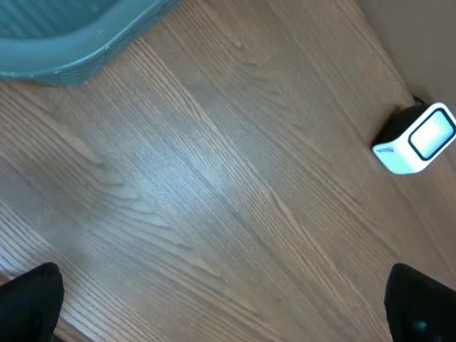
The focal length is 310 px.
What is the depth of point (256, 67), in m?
0.51
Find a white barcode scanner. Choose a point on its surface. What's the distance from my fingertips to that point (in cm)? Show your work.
Where the fingertips would meet: pixel (216, 281), depth ≈ 9.5 cm
White barcode scanner: pixel (419, 132), depth ≈ 55.0 cm
Forward = object depth - fingertip depth = 55.0 - 9.5 = 45.5 cm
Right of the fingertips ≈ 36.1 cm
Down from the fingertips ≈ -10.5 cm
Total distance = sqrt(forward^2 + right^2 + down^2) = sqrt(45.5^2 + 36.1^2 + (-10.5)^2) = 59.0 cm
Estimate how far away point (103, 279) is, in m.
0.43
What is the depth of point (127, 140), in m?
0.43
